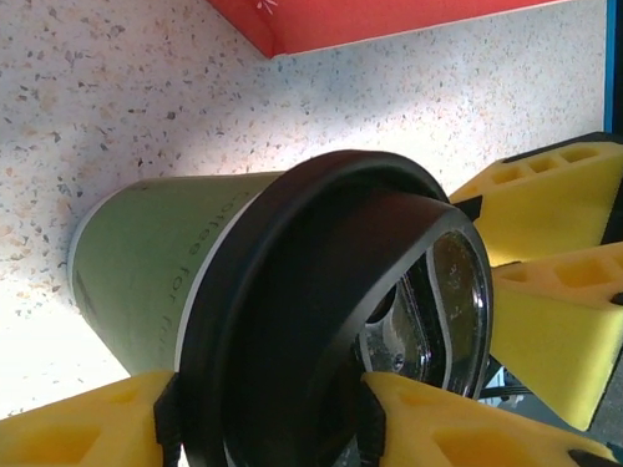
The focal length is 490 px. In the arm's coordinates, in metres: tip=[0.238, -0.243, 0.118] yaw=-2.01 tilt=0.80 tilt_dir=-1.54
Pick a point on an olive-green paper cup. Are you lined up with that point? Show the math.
Olive-green paper cup: at (148, 268)
Spot straight below the gripper: (266, 395)
Gap right in the picture ≈ -0.004 m
Gap up in the picture ≈ 0.018 m
Picture right, in the arm's axes = (cos(yaw), sin(yaw)) = (cos(-2.01), sin(-2.01)) = (-0.425, -0.905)
Picture up, in the arm's axes = (-sin(yaw), cos(yaw)) = (0.905, -0.425)
Move = gap right × picture right + gap up × picture up = -0.004 × (-0.425, -0.905) + 0.018 × (0.905, -0.425) = (0.018, -0.004) m
New position = tip + move = (0.238, -0.243) + (0.018, -0.004) = (0.256, -0.247) m
Length of the move = √(0.018² + (-0.004)²) = 0.018 m
Lined up (within 0.02 m)? 0.018 < 0.02, so yes
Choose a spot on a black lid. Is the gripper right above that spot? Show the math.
Black lid: at (310, 318)
Spot straight below the gripper: (266, 395)
Gap right in the picture ≈ -0.002 m
Gap up in the picture ≈ 0.019 m
Picture right, in the arm's axes = (cos(yaw), sin(yaw)) = (cos(-2.01), sin(-2.01)) = (-0.425, -0.905)
Picture up, in the arm's axes = (-sin(yaw), cos(yaw)) = (0.905, -0.425)
Move = gap right × picture right + gap up × picture up = -0.002 × (-0.425, -0.905) + 0.019 × (0.905, -0.425) = (0.018, -0.006) m
New position = tip + move = (0.238, -0.243) + (0.018, -0.006) = (0.256, -0.249) m
Length of the move = √(0.018² + (-0.006)²) = 0.019 m
Lined up (within 0.02 m)? 0.019 < 0.02, so yes
